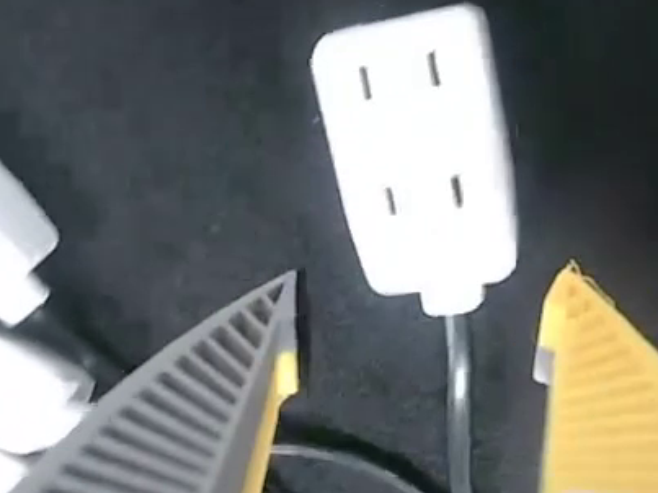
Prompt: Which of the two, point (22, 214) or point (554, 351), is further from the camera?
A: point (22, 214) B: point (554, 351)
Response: A

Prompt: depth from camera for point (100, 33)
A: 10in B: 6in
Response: B

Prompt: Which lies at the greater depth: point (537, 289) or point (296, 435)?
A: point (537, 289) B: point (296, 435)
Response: B

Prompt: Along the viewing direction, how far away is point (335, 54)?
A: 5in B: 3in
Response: A

